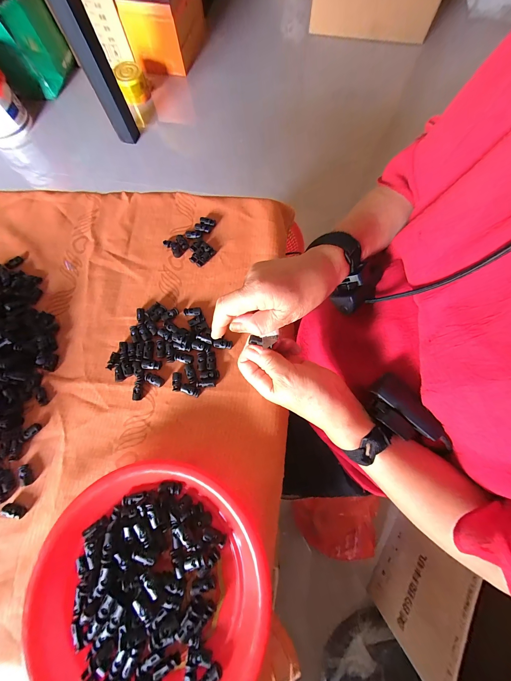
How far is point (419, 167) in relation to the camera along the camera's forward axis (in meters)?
0.29

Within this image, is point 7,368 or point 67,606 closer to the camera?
point 67,606

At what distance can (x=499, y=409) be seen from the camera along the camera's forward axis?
180 mm

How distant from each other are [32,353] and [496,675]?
104.1 centimetres

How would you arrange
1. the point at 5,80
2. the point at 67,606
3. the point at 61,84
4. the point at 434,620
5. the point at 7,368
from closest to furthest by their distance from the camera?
the point at 67,606 < the point at 7,368 < the point at 434,620 < the point at 5,80 < the point at 61,84

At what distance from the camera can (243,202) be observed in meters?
0.46

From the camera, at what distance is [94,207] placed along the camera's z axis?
0.46 meters

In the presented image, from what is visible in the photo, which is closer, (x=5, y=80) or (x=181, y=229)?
(x=181, y=229)

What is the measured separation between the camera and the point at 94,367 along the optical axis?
38.0 cm

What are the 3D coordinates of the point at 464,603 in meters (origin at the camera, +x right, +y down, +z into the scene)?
(0.385, 0.485, 0.462)

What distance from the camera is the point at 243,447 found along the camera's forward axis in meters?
0.33

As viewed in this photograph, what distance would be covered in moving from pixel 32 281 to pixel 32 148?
1.36 metres

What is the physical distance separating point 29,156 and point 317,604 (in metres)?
2.28

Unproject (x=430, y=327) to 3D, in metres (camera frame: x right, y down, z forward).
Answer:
(0.165, -0.012, 0.237)

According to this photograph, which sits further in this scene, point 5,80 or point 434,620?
point 5,80

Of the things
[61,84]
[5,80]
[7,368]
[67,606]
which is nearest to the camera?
[67,606]

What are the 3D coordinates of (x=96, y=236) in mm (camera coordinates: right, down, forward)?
(-283, -185, 446)

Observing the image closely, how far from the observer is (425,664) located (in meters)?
0.47

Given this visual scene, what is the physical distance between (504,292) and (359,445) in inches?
6.84

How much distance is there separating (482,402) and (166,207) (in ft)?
1.71

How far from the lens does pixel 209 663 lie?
264mm

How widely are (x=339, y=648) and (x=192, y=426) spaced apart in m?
0.79

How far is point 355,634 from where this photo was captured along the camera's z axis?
645 millimetres
